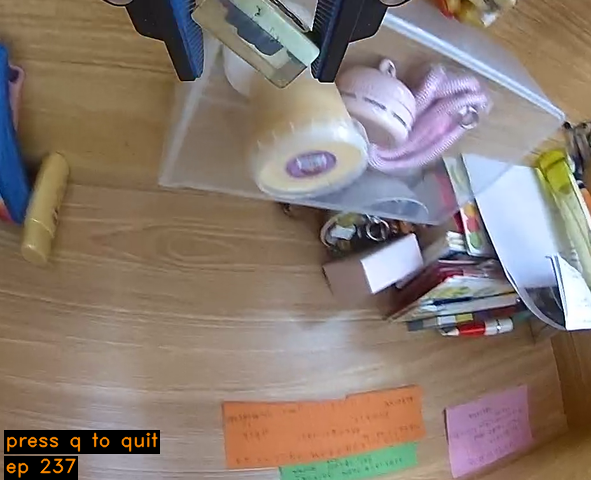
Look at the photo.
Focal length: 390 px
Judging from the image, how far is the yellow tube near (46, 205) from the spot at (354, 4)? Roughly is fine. approximately 12 inches
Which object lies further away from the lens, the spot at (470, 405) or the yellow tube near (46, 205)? the spot at (470, 405)
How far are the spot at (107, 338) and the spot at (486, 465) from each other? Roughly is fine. approximately 17 inches
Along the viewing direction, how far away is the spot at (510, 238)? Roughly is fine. approximately 14 inches
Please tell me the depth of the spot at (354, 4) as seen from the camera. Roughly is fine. approximately 3 inches
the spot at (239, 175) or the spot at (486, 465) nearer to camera the spot at (239, 175)
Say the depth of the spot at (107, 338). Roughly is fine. approximately 12 inches
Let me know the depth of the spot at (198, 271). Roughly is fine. approximately 15 inches
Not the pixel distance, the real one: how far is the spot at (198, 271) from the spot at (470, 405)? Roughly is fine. approximately 14 inches
